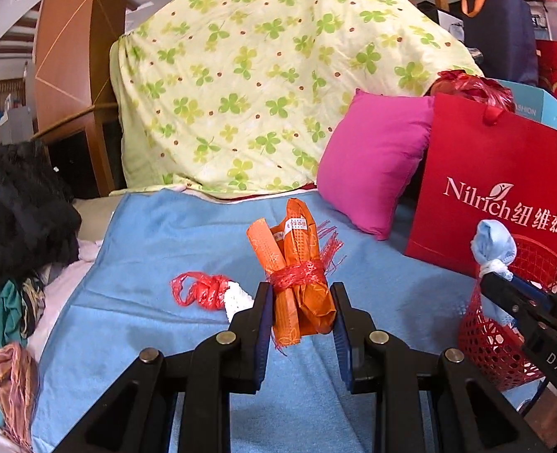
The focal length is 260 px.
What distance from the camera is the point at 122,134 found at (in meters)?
1.007

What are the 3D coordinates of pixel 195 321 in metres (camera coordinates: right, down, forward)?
(-0.143, 0.160, 0.390)

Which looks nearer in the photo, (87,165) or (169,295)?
(169,295)

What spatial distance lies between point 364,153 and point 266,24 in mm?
824

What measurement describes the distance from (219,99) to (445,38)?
35.85 inches

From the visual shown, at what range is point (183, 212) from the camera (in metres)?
0.725

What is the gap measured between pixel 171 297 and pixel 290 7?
3.984 feet

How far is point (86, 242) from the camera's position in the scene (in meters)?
0.650

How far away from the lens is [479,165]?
280mm

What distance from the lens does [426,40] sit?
495 millimetres

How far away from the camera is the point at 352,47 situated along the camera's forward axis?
2.178ft

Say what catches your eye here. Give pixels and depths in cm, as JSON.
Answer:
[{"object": "green leafy quilt", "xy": [258, 85], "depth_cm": 97.0}, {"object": "pink pillow", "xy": [371, 160], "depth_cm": 54.3}, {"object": "blue cloth", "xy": [175, 238], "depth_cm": 63.9}, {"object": "red paper bag", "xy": [502, 184], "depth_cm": 25.9}]

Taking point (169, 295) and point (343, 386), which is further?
point (169, 295)

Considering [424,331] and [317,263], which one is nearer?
[317,263]

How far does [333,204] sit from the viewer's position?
2.208ft

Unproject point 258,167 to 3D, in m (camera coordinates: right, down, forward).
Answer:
(-0.080, -0.229, 0.971)

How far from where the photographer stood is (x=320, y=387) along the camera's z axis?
26.9 cm

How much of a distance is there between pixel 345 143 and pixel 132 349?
0.673m
